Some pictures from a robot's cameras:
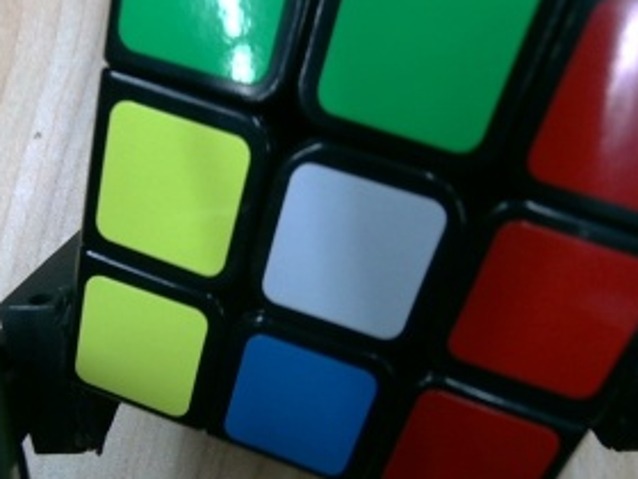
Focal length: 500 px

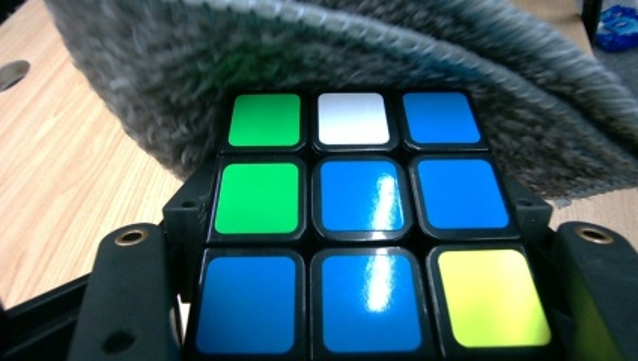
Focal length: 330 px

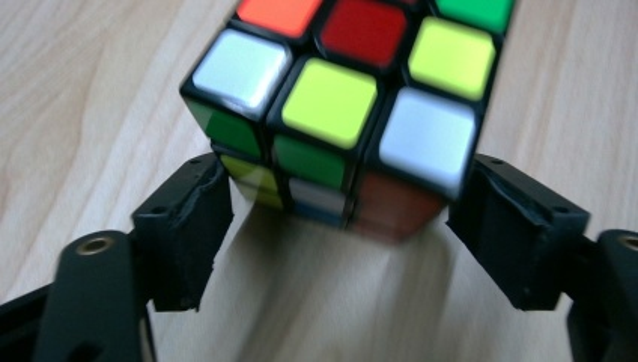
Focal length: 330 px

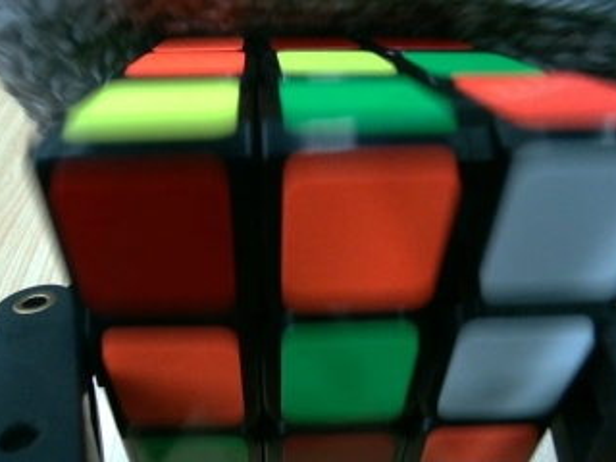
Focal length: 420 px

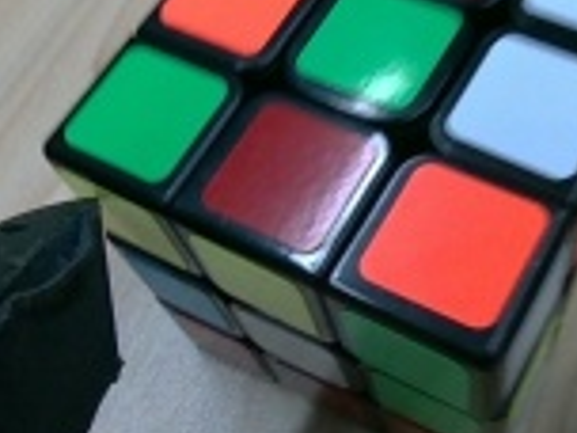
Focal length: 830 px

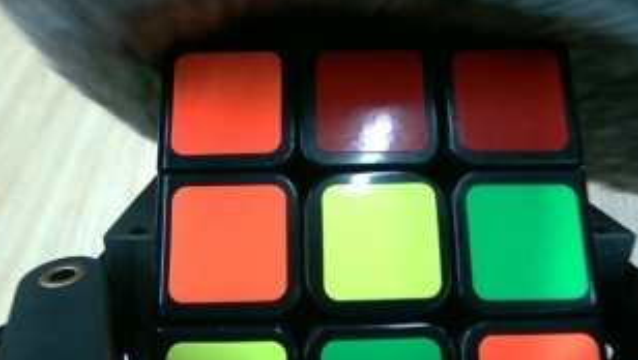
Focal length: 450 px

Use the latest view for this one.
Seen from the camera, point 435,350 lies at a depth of 2.6 inches.
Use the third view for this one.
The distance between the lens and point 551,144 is 4.8 inches.
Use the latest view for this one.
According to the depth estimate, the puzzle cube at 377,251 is 2.7 inches from the camera.
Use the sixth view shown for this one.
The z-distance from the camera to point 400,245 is 2.7 inches.
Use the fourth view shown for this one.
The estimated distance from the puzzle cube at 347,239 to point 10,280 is 8.9 inches.
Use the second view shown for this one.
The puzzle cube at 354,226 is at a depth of 2.7 inches.
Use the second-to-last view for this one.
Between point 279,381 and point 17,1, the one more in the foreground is point 279,381.
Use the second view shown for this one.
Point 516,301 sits 2.3 inches from the camera.
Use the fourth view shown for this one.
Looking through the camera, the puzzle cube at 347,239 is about 2.1 inches away.
